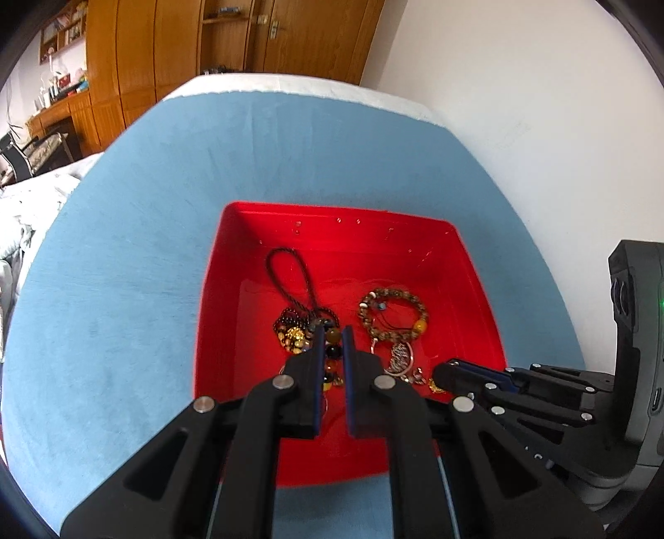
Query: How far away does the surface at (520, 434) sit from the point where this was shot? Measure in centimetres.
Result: ~6.7cm
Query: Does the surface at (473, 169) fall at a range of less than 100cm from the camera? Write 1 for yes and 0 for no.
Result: 1
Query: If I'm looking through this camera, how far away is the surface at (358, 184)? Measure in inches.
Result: ~15.0in
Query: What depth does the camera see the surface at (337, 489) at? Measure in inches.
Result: ~6.1in
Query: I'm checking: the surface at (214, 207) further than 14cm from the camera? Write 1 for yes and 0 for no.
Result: 1
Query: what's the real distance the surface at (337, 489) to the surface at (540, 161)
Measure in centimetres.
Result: ~75.6cm
